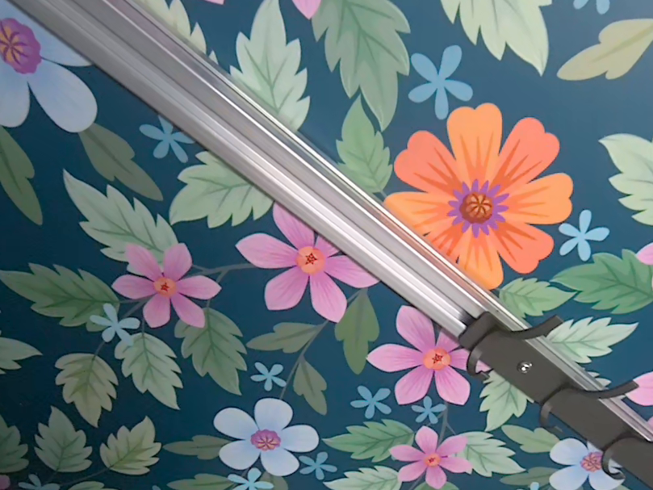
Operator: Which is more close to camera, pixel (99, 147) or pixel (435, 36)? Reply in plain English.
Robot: The closer one is pixel (435, 36).
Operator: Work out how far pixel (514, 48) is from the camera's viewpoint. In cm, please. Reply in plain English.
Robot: That's 30.3 centimeters.
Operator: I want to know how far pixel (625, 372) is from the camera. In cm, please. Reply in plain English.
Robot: Close to 39.4 centimeters.
